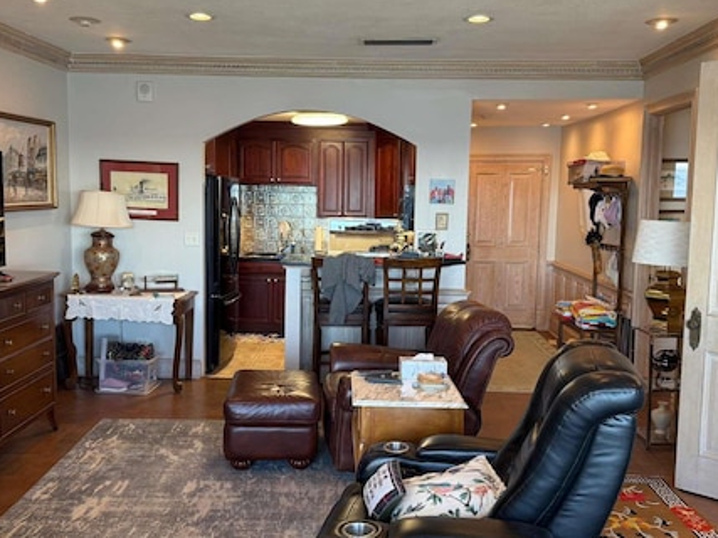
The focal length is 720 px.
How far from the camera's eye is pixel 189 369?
603 centimetres

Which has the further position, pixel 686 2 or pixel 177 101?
pixel 177 101

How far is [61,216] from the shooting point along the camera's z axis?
18.8 feet

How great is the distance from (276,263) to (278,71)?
279 cm

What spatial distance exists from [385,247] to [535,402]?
4.48 metres

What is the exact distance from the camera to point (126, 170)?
19.3 feet

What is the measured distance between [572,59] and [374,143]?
3016 millimetres

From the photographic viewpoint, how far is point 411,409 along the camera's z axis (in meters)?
3.53

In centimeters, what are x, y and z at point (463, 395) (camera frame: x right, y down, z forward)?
(56, 68, 386)

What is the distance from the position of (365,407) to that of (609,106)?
4133 millimetres

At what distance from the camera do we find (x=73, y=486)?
3763 millimetres

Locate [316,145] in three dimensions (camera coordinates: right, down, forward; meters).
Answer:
(-0.48, -1.41, 8.19)

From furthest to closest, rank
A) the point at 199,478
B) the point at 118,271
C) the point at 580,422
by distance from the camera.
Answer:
the point at 118,271 → the point at 199,478 → the point at 580,422

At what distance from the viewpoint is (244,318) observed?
8.11 meters

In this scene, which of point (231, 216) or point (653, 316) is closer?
point (653, 316)

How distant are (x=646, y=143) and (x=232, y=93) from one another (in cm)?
325

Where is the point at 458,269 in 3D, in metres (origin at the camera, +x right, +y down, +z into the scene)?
(0.84, 0.01, 6.06)

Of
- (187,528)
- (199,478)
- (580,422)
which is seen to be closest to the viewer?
(580,422)

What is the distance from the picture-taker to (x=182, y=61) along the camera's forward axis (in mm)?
5659

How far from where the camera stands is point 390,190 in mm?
8156

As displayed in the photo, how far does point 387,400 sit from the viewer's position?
3465 millimetres

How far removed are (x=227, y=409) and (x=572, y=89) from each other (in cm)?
377

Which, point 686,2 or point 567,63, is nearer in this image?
point 686,2
